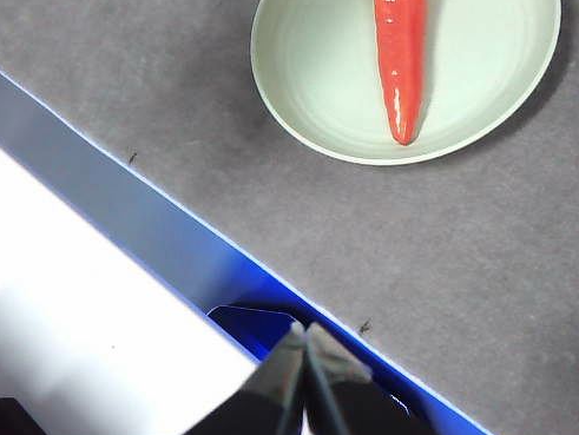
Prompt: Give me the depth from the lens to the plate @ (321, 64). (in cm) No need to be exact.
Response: Roughly 39 cm.

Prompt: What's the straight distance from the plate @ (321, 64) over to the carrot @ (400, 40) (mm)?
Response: Just about 65 mm.

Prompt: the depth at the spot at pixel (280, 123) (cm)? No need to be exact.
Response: Approximately 36 cm.

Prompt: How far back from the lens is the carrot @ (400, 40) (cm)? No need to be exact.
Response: Roughly 34 cm.

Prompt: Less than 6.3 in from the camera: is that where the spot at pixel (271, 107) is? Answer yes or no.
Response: no

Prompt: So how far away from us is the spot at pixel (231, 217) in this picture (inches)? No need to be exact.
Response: Around 15 in.

